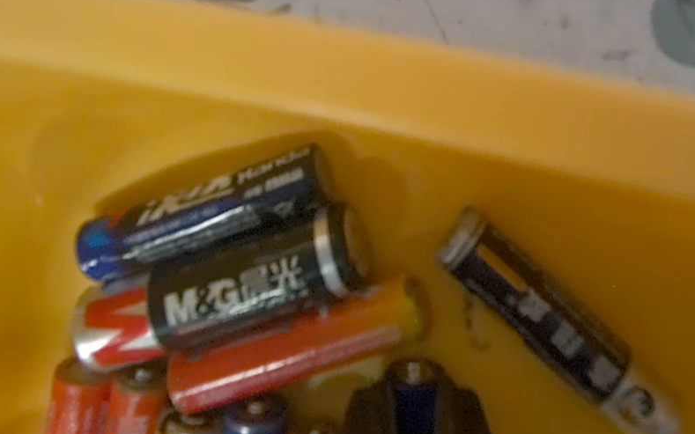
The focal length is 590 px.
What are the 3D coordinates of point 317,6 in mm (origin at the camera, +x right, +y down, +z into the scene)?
(-5, -36, 104)

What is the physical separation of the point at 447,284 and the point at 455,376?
0.049 feet

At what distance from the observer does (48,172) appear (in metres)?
0.10

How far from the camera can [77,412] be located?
0.11 meters

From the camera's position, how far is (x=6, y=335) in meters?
0.11

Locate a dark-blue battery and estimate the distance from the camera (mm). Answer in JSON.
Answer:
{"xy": [413, 418], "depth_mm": 100}

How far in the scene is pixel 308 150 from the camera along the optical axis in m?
0.10

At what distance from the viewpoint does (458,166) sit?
0.10m

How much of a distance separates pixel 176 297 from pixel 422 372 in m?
0.04

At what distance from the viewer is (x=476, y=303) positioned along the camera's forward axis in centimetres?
10.4

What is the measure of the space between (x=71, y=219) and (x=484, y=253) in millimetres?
70

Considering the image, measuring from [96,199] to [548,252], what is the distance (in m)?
0.08

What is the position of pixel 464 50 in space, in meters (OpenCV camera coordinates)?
(0.021, -0.027, 0.100)

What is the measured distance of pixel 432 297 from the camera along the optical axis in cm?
10.6

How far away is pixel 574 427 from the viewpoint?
4.11 inches
